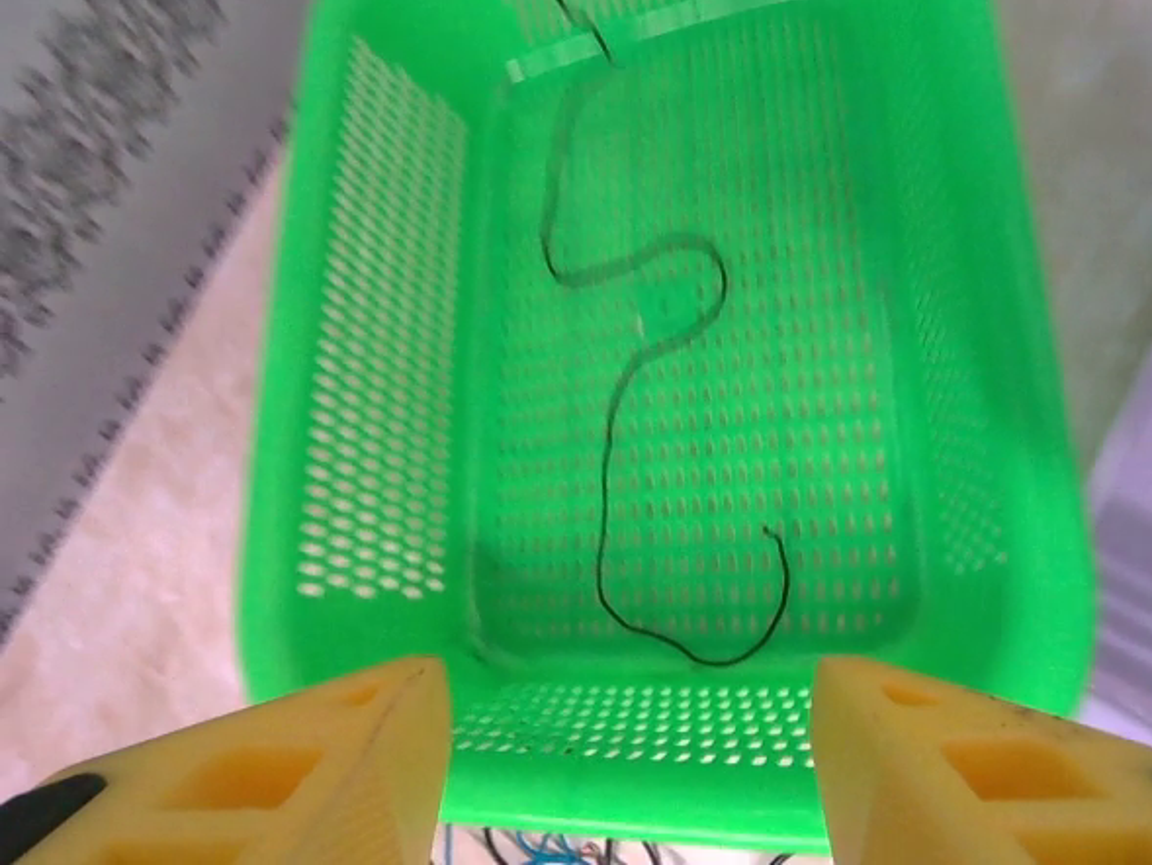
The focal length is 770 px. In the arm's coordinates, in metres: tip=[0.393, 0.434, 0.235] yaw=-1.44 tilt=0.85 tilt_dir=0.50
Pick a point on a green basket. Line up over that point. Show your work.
Green basket: at (797, 110)
Where the gripper would land: (851, 674)
Offset right in the image ≈ 0.002 m
Offset up in the image ≈ 0.238 m
Image right, in the arm's axes = (cos(yaw), sin(yaw)) = (cos(-1.44), sin(-1.44)) = (0.130, -0.991)
Image up, in the arm's axes = (-sin(yaw), cos(yaw)) = (0.991, 0.130)
Move = offset right × image right + offset up × image up = 0.002 × (0.130, -0.991) + 0.238 × (0.991, 0.130) = (0.236, 0.029) m
Goal = tip + move = (0.393, 0.434) + (0.236, 0.029) = (0.629, 0.463) m
Distance to move = √(0.236² + 0.029²) = 0.238 m
Lined up before moving (within 0.02 m)? 0.238 ≥ 0.02, so no
